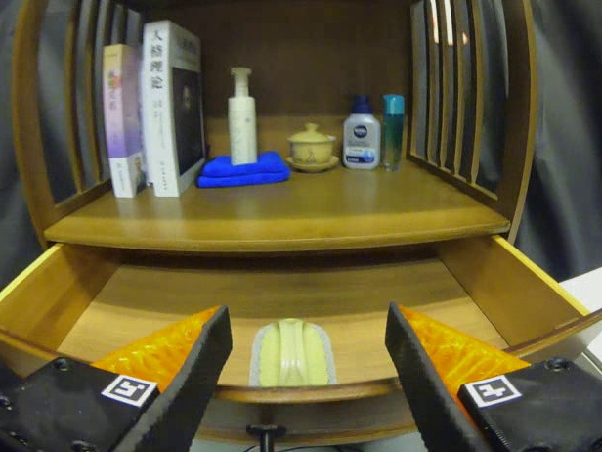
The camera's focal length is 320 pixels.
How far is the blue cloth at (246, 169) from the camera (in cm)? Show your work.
True size ≈ 12.3 cm
Edges: (200, 173), (285, 166)
Apparent size = √((285 - 200)² + (173 - 166)²) = 85 px
Depth = focal length × true size / apparent size = 320 × 12.3 / 85 = 46.3 cm
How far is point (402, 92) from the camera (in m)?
0.589
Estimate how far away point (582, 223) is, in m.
0.783
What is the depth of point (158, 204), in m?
0.363
